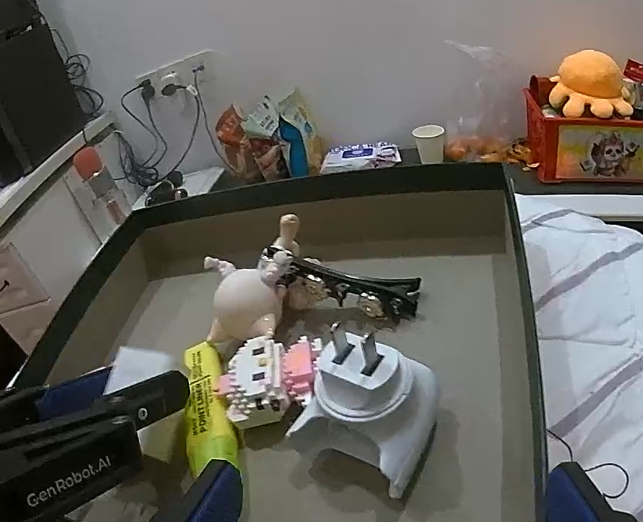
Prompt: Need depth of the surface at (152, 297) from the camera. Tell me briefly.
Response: Looks like 335 millimeters.

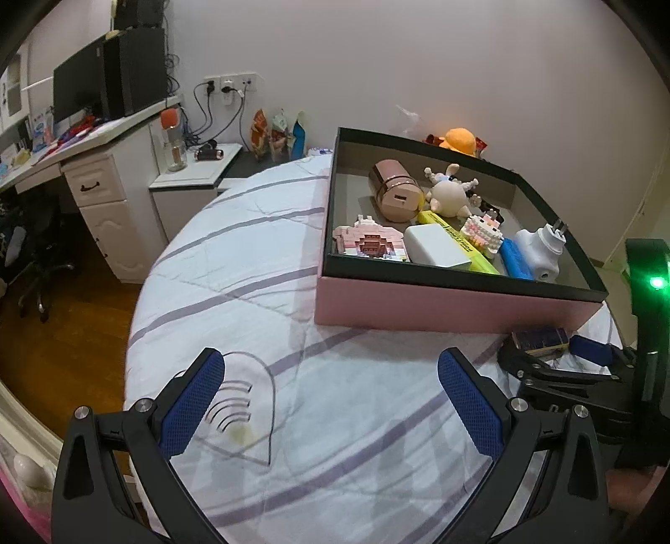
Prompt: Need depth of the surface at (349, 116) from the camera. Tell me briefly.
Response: Looks like 979 millimeters.

